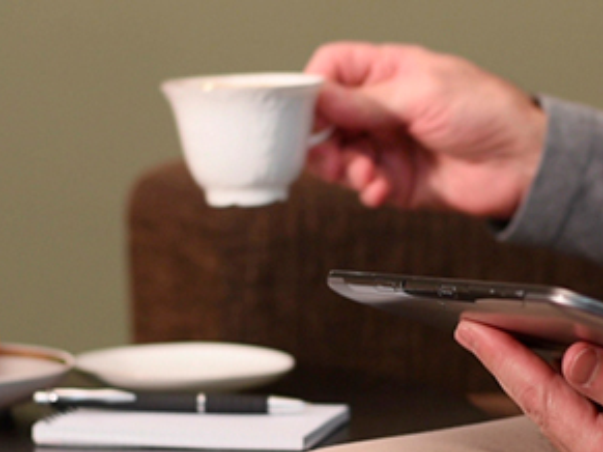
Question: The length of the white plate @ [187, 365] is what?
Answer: It comes to about 12.6 centimetres.

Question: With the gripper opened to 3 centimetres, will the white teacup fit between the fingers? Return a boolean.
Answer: False

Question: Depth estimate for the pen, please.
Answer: About 104.5 centimetres.

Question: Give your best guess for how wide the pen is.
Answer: Something like 1.0 centimetres.

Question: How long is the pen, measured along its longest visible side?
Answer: I make the pen about 14.0 centimetres.

